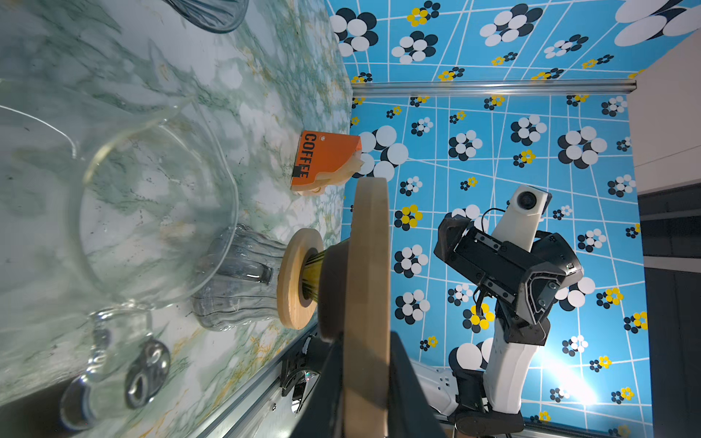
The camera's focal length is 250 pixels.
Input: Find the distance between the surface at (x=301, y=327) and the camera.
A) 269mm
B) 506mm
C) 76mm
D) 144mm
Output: A
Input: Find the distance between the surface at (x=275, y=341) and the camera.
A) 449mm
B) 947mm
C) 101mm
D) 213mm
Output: A
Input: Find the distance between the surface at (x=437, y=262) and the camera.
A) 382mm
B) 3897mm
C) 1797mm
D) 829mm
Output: D
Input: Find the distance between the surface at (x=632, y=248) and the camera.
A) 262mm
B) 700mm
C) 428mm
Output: B
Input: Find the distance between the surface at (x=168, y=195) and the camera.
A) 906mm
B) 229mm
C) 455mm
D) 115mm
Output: B
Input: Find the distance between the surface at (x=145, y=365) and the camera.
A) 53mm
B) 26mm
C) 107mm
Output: C
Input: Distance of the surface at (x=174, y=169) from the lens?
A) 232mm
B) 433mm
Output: A
